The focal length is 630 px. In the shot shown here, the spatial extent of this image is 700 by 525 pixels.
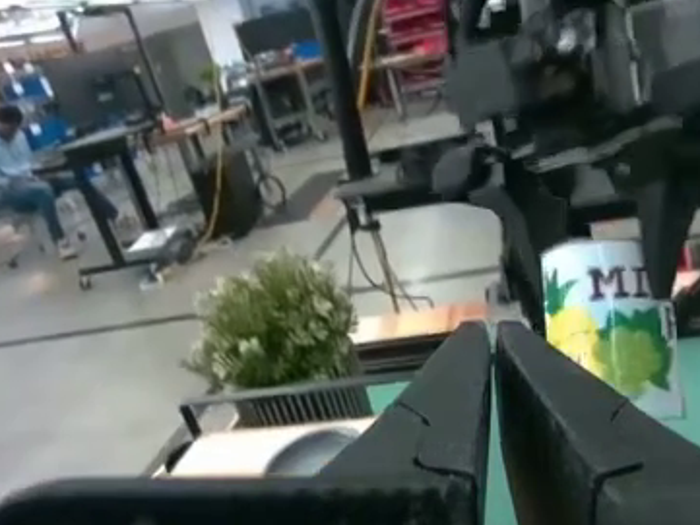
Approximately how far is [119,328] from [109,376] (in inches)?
21.97

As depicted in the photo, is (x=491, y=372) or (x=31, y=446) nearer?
(x=491, y=372)

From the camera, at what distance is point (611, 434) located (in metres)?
0.064

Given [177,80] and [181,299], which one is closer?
[181,299]

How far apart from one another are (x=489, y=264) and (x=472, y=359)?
3.096m

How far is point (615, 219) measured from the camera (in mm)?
1036

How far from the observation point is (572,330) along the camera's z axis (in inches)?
11.14

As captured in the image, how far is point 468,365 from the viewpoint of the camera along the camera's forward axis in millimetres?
84

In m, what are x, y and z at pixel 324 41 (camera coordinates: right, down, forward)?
(-0.044, -0.407, 1.156)

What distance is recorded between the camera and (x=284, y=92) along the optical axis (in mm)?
5362

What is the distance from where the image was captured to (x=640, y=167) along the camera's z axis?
0.279 m

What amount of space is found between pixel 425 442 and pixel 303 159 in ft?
18.420

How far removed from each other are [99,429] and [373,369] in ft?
7.315

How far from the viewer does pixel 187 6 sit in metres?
5.049

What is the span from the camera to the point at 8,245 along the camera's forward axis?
5.582 metres

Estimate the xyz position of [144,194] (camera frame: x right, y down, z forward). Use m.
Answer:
(-1.475, -0.500, 4.791)

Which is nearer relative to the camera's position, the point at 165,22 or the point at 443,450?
the point at 443,450

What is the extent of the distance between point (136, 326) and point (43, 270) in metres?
1.987

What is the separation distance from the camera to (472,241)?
342.4cm

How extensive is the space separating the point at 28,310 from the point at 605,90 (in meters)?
4.661

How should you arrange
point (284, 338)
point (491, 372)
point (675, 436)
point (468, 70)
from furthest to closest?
point (284, 338)
point (468, 70)
point (491, 372)
point (675, 436)

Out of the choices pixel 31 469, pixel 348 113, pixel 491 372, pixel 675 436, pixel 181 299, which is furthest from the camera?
pixel 181 299

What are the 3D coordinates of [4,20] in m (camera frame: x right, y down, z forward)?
(-2.607, -1.855, 5.074)
